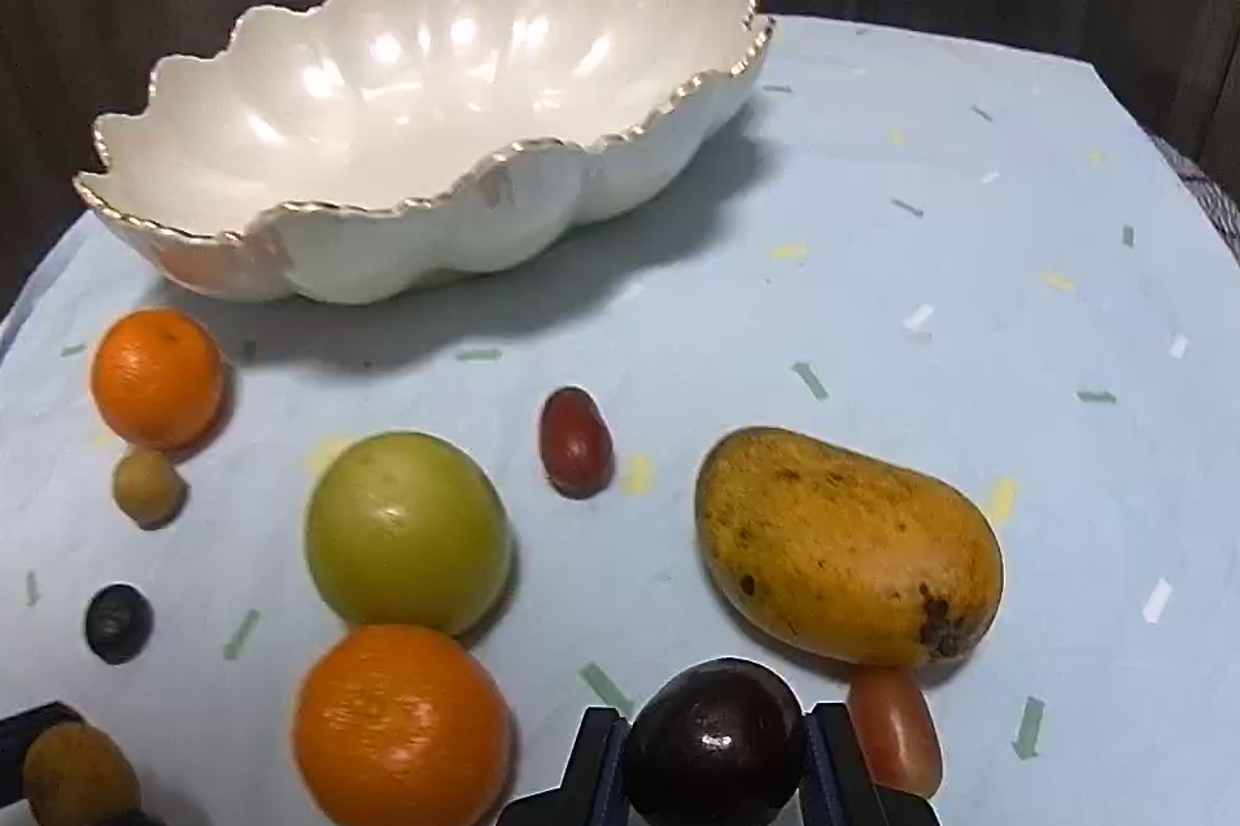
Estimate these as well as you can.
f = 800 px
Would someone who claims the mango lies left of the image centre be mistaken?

Yes

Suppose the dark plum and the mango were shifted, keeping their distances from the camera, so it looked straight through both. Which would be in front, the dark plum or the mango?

The dark plum

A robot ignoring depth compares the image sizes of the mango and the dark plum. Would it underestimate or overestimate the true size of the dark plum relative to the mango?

Overestimate

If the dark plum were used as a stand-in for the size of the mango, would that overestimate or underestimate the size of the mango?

Underestimate

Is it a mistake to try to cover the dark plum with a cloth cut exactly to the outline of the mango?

No

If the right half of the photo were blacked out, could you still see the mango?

No

